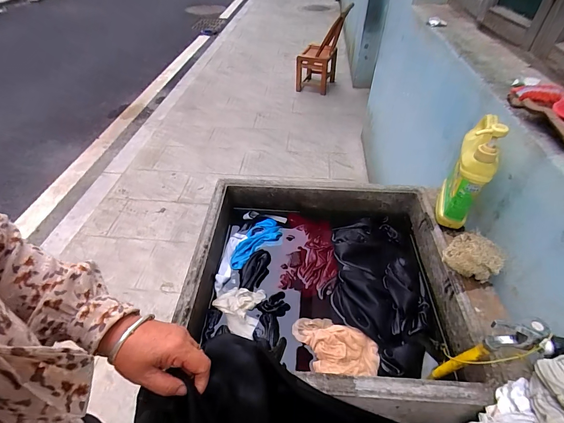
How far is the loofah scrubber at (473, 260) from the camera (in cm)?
59.7
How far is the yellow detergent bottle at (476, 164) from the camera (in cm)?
64.3
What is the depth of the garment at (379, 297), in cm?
68.9
